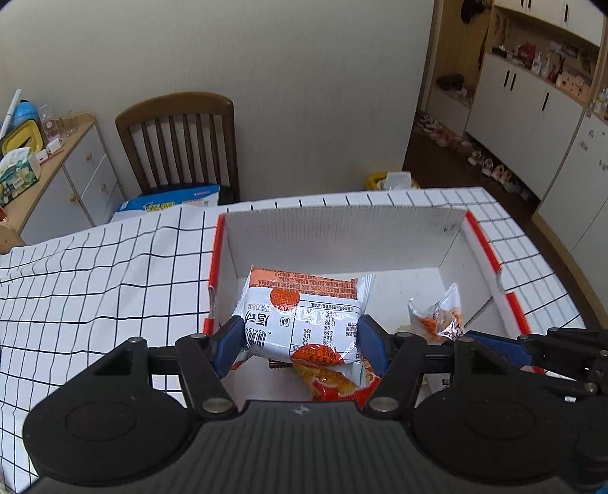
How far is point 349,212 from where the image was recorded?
0.927ft

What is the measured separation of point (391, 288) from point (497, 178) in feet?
7.200

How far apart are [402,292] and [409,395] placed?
294mm

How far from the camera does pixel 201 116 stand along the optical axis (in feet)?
2.760

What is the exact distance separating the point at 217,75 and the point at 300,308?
3.062 ft

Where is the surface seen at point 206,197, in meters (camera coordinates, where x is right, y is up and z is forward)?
(-0.313, 0.190, 0.911)

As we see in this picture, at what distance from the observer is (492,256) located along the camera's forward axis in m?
0.242

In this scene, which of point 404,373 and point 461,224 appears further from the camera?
point 461,224

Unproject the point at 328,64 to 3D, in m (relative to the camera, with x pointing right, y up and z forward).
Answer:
(0.102, 0.669, 0.840)

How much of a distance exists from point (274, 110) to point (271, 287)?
0.956m

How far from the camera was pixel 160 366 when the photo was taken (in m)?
0.081

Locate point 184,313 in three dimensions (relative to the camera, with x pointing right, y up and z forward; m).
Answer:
(-0.137, -0.071, 0.313)

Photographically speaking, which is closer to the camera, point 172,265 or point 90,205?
point 172,265

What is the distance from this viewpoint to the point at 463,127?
2072 millimetres

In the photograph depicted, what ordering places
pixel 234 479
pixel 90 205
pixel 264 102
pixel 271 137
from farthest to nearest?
pixel 271 137, pixel 264 102, pixel 90 205, pixel 234 479

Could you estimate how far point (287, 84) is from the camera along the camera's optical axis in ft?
2.865

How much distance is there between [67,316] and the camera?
293 millimetres

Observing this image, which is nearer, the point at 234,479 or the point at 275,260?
the point at 234,479

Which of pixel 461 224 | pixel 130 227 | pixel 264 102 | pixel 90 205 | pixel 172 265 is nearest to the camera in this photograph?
pixel 461 224

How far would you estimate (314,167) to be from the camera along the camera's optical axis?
3.840 ft

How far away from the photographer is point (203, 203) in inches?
34.75

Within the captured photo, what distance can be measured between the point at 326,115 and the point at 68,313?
1.029 m

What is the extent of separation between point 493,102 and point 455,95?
520 mm
